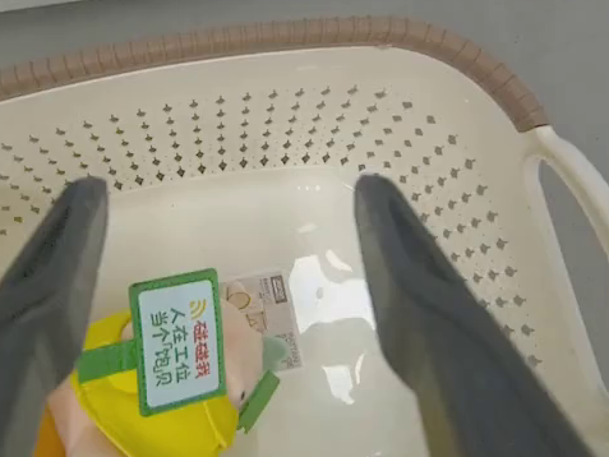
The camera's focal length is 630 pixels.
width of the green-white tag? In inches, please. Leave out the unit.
1.3

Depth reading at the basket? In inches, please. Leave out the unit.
12.0

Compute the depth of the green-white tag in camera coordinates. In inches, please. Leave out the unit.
9.6

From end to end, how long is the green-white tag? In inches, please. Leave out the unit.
2.0

